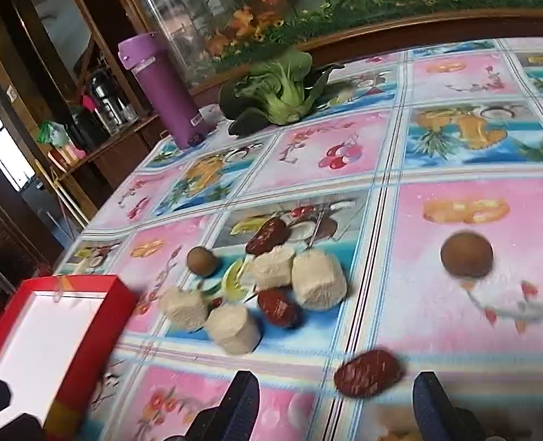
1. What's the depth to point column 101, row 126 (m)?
Around 1.669m.
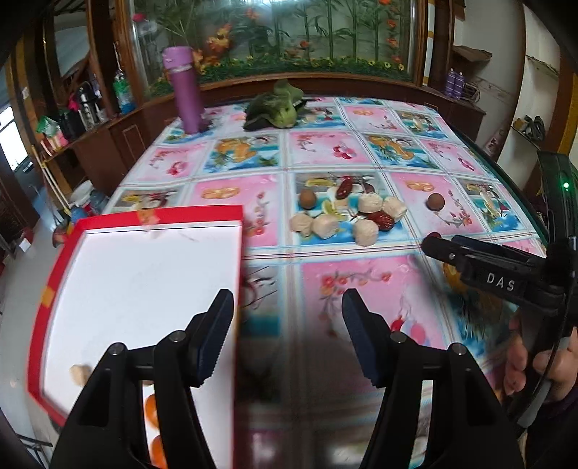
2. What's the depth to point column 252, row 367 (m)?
Around 0.151m.
